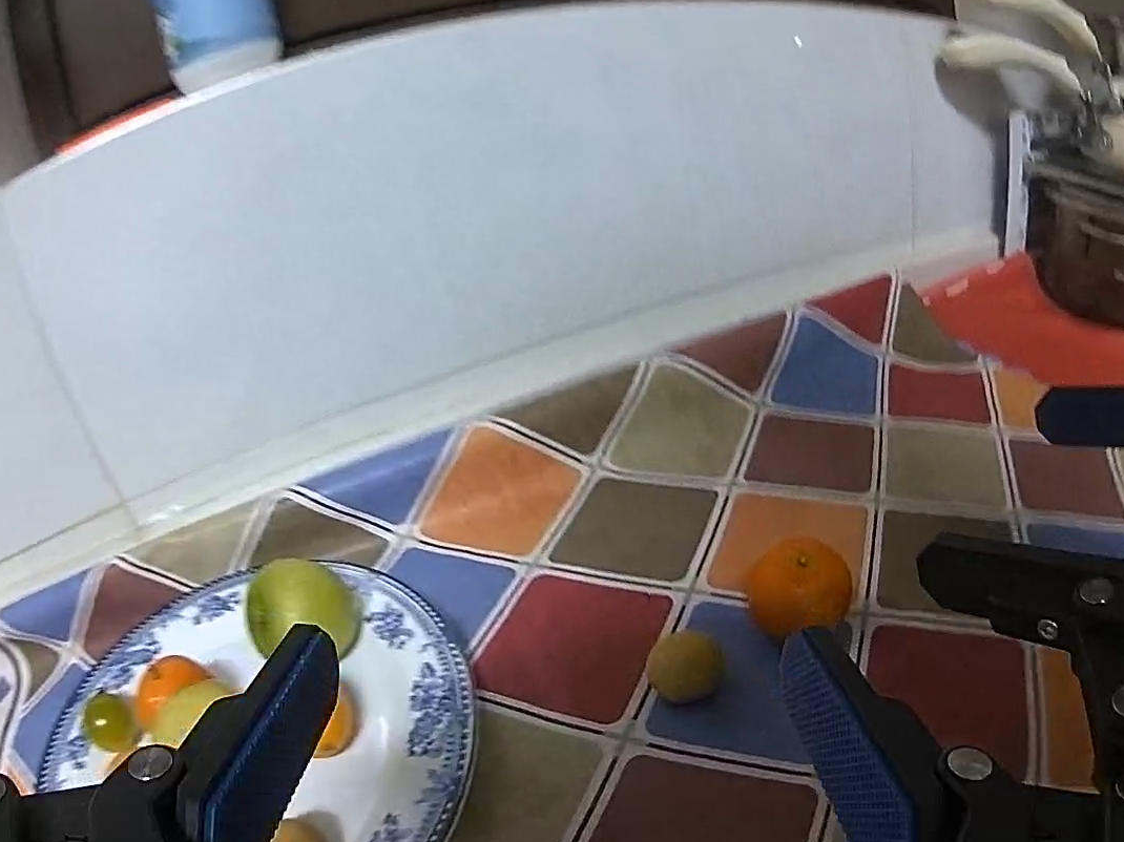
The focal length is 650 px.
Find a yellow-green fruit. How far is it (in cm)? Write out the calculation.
Pixel: (685, 662)
Endpoints: (646, 667), (724, 667)
Size in pixels = 724 - 646 = 78 px
True size ≈ 2.8 cm
Distance from the camera = focal length × true size / size in pixels = 650 × 2.8 / 78 = 23.3 cm
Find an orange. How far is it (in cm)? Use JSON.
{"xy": [803, 582], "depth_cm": 22.3}
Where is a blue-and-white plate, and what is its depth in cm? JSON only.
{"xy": [388, 800], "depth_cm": 19.8}
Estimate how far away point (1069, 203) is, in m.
0.373
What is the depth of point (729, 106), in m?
0.339
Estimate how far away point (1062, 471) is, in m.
0.275
